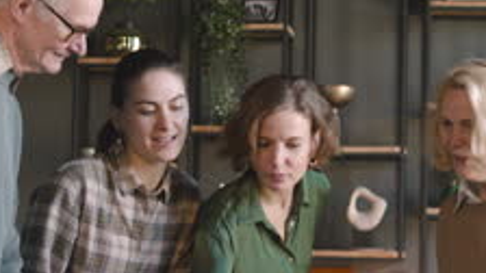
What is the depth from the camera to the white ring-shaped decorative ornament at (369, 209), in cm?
547.3
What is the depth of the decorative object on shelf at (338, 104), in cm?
560.9
